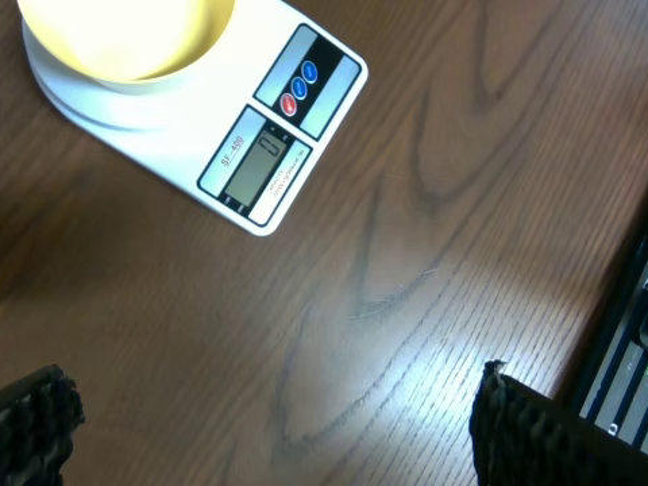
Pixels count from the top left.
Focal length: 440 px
gripper advance to level with the blue MODE button @ <309, 69> (mm): 262
gripper line to the blue MODE button @ <309, 69>, vertical (wrist cam) (mm; positive means down): -46
tool-frame planar gripper move to the white kitchen scale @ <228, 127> (mm; count right and down as positive): (-33, -11)
lateral correction for the blue MODE button @ <309, 69>: right
the white kitchen scale ahead of fingertips along the approach axis (mm): 231
